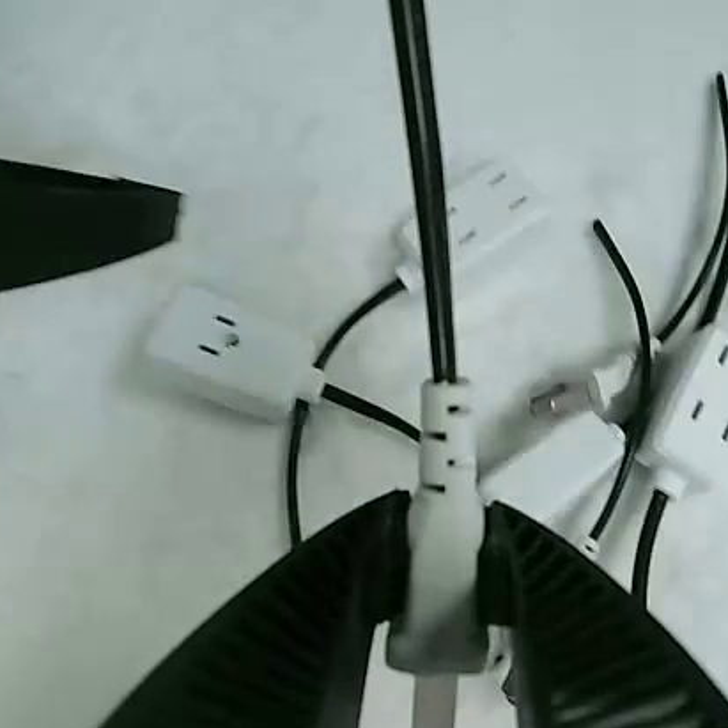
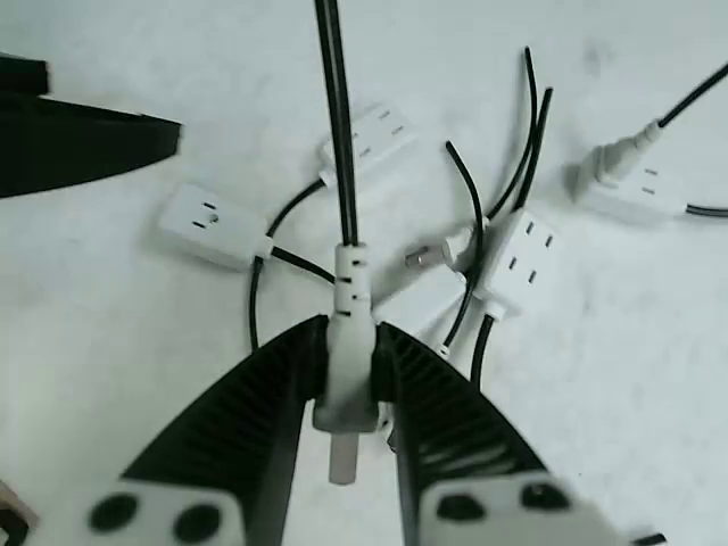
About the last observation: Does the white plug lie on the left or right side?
Left.
